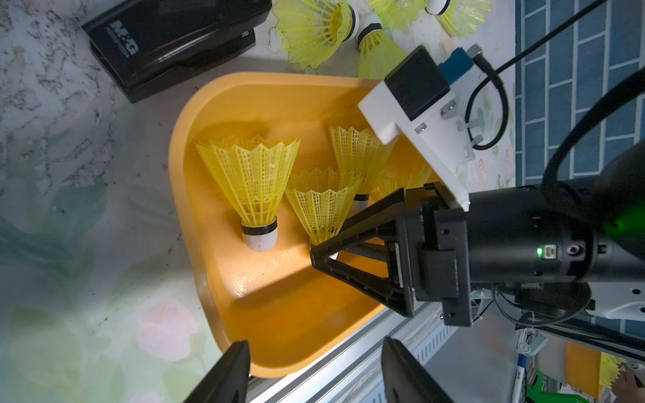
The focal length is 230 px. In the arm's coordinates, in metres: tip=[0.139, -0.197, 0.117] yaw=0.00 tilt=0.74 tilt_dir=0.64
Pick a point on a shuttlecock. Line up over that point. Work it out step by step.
Shuttlecock: pixel (249, 165)
Spot straight below the gripper: (237, 277)
Offset right in the picture ≈ -0.008 m (measured parallel to the ground, though from here the point appears right of the landing spot)
Offset up in the picture ≈ 0.075 m
Picture right, in the arm's axes = (cos(yaw), sin(yaw)) = (cos(0.00), sin(0.00)) = (1.000, 0.000)
Picture up, in the arm's axes = (-sin(yaw), cos(yaw)) = (0.000, 1.000)
Move = offset right × picture right + offset up × picture up = -0.008 × (1.000, 0.000) + 0.075 × (0.000, 1.000) = (-0.008, 0.075) m
Target = tip + move = (0.139, -0.197) + (-0.008, 0.075) = (0.131, -0.122) m
Length of the move = √((-0.008)² + 0.075²) = 0.075 m
Lined up before moving (within 0.02 m)? 0.075 ≥ 0.02, so no
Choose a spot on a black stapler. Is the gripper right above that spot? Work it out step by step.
Black stapler: pixel (158, 42)
Spot straight below the gripper: (237, 277)
Offset right in the picture ≈ -0.048 m
Offset up in the picture ≈ 0.134 m
Picture right, in the arm's axes = (cos(yaw), sin(yaw)) = (cos(0.00), sin(0.00)) = (1.000, 0.000)
Picture up, in the arm's axes = (-sin(yaw), cos(yaw)) = (0.000, 1.000)
Move = offset right × picture right + offset up × picture up = -0.048 × (1.000, 0.000) + 0.134 × (0.000, 1.000) = (-0.048, 0.134) m
Target = tip + move = (0.139, -0.197) + (-0.048, 0.134) = (0.091, -0.063) m
Length of the move = √((-0.048)² + 0.134²) = 0.142 m
Lined up (within 0.02 m)? 0.142 ≥ 0.02, so no
